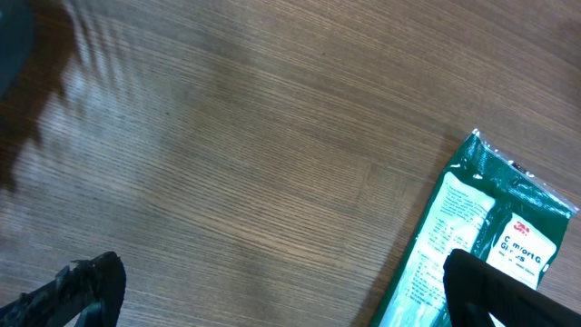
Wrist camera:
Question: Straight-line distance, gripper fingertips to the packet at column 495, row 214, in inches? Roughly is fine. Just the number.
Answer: 10

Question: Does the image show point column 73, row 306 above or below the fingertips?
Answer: below

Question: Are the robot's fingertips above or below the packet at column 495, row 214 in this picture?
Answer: below

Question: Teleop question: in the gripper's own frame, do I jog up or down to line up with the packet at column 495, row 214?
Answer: down

